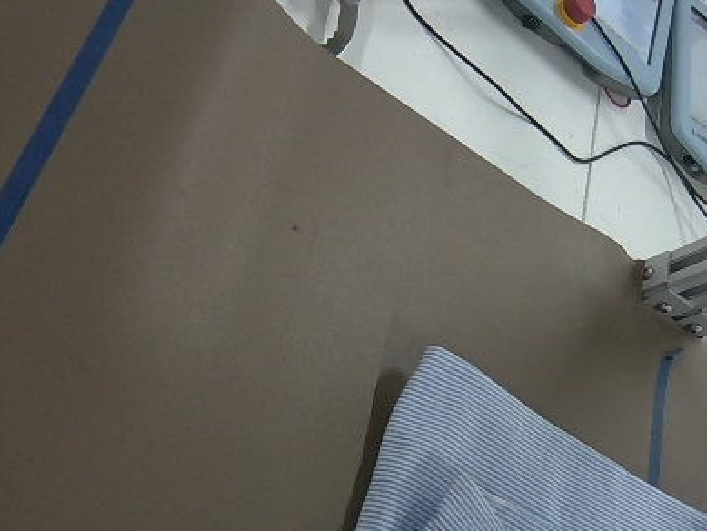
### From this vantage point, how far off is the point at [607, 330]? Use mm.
539 mm.

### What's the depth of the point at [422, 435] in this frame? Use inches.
16.6 in.

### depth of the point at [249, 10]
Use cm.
46.1 cm.

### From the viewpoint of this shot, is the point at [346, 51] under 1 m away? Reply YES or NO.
YES.

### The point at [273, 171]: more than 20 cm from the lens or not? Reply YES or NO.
YES.

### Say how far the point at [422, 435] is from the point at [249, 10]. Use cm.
24.1 cm.

